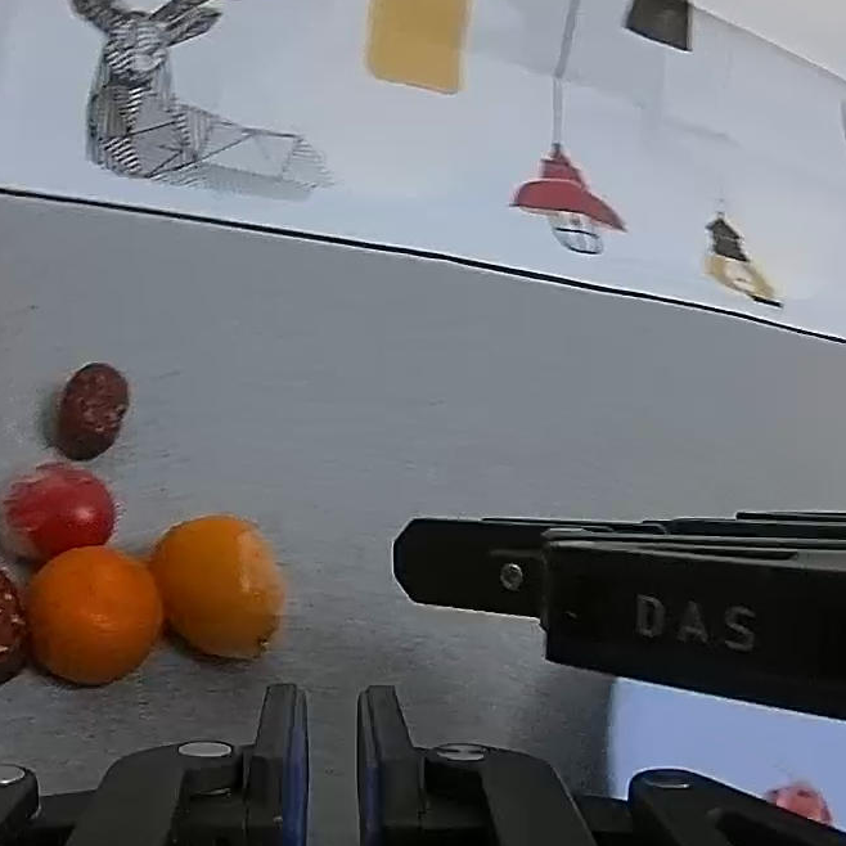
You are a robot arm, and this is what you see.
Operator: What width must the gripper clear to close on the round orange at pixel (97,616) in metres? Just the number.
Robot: 0.036
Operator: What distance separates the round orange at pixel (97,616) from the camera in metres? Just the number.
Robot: 0.236
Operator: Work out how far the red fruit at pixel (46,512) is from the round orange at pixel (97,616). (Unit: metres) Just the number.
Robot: 0.036
